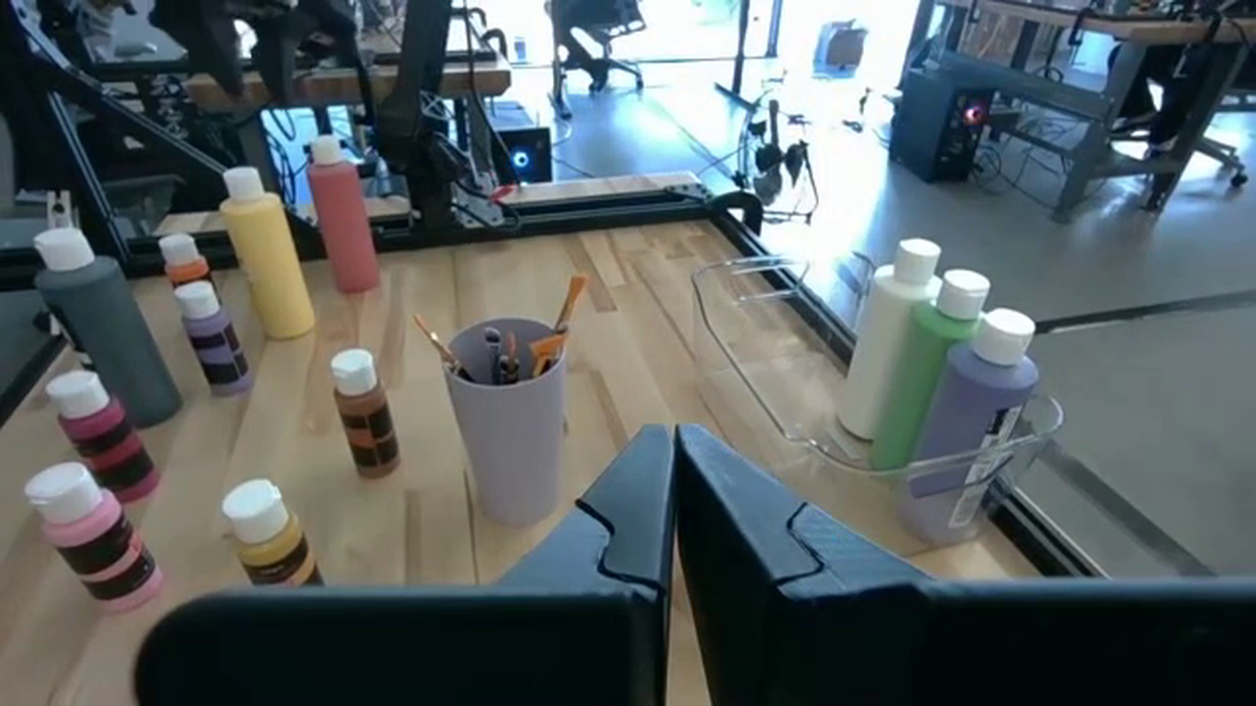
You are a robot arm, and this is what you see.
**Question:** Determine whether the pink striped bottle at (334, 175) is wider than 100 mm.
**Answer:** no

